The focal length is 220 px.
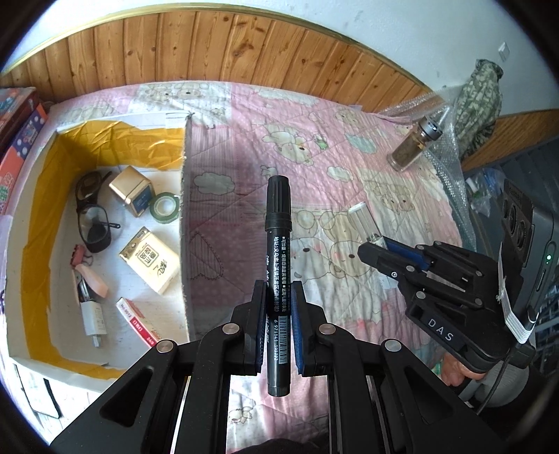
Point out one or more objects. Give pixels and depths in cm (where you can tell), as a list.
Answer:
- quilt [244, 139]: 38.6 cm
- charger [93, 320]
- glass jar [413, 147]
- black marker [277, 230]: 11.9 cm
- white cardboard box [183, 223]
- tape roll [164, 207]: 28.0 cm

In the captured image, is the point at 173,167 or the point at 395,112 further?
the point at 395,112

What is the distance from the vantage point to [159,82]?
0.403m

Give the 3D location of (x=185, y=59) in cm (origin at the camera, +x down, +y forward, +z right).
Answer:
(-43.8, 38.0, -23.0)

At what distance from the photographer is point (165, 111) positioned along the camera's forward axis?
0.704ft

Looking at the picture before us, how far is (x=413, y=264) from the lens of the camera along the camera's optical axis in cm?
13.8

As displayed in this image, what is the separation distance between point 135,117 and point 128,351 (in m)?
0.299

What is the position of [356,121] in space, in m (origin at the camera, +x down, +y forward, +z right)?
(-0.346, 0.579, 0.251)

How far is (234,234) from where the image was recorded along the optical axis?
1.008ft

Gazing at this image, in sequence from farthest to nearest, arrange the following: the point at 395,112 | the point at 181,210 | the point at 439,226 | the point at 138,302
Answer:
the point at 395,112 → the point at 439,226 → the point at 138,302 → the point at 181,210

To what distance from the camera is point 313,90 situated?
0.559 meters

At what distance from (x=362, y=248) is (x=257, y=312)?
0.366 ft

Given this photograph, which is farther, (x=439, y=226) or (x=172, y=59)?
(x=439, y=226)

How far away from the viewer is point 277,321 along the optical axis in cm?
10.9

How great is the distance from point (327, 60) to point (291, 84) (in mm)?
136

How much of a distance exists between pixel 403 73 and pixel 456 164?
1.416ft

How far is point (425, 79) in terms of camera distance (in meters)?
0.496

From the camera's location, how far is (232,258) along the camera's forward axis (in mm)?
291
